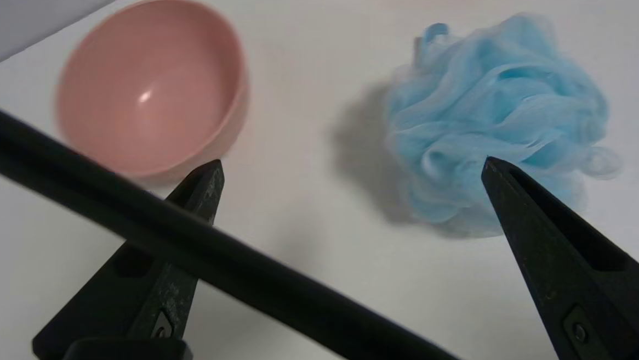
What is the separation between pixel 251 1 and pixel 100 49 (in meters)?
0.15

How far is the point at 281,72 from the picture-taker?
0.34 meters

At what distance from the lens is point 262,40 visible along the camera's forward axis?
1.149 ft

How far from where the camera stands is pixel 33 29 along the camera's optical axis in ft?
1.22

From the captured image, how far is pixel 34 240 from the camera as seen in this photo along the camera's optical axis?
321 mm

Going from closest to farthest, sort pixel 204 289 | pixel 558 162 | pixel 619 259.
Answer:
pixel 619 259
pixel 558 162
pixel 204 289

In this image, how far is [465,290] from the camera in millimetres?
259

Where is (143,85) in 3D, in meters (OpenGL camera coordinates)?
(-0.164, 0.088, -0.330)

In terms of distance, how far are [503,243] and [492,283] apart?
0.103ft

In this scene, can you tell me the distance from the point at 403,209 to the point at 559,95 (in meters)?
0.13

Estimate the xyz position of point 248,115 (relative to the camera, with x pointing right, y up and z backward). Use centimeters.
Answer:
(-6.5, 5.9, -32.7)

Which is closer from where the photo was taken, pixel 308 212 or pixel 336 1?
pixel 308 212

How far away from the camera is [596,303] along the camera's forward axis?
0.07 m

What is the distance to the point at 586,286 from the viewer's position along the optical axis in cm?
7.4

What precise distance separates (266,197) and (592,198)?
0.26 m

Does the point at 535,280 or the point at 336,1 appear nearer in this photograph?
the point at 535,280

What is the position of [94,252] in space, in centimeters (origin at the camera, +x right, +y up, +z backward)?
(-19.7, -6.4, -30.9)

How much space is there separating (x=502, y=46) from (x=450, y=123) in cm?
5.5

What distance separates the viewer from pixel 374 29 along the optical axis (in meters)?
0.34

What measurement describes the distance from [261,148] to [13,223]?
0.24 meters

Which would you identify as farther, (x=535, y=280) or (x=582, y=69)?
(x=582, y=69)

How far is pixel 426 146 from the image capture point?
209 mm

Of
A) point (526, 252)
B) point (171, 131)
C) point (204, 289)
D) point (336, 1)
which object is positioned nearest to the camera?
point (526, 252)
